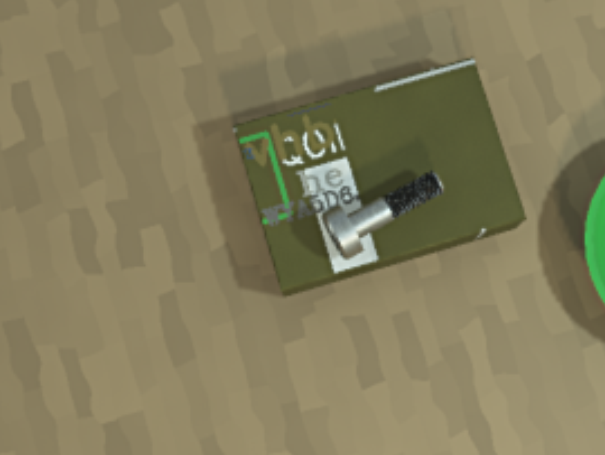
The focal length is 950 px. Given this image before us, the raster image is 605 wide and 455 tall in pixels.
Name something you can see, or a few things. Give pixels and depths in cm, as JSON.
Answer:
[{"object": "box", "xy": [375, 162], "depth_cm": 35.4}, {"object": "bolt", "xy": [377, 214], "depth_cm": 33.6}]

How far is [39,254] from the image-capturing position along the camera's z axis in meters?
0.376

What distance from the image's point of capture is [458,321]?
36.4 cm

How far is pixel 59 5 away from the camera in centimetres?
39.4

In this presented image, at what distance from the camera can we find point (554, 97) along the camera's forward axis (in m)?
0.379

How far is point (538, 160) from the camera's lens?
375 millimetres

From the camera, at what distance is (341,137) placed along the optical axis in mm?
356

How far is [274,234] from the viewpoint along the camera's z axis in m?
0.350
